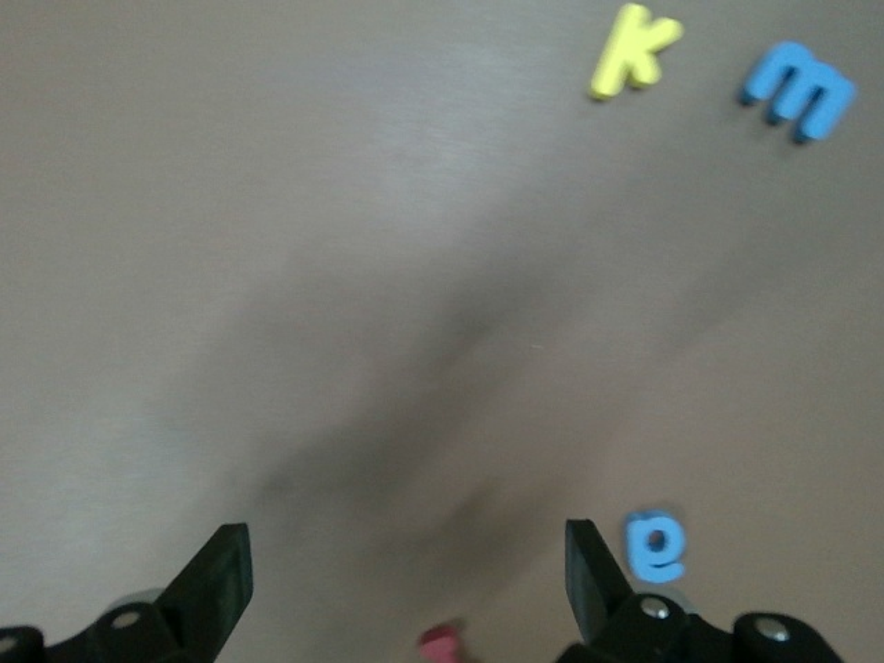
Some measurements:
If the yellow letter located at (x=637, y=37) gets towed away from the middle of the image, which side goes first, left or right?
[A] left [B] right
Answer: [B] right
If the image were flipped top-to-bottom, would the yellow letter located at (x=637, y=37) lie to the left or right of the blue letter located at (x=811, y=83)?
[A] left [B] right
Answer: [A] left
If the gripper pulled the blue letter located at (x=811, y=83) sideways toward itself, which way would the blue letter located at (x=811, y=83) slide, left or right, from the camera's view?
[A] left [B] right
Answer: [A] left
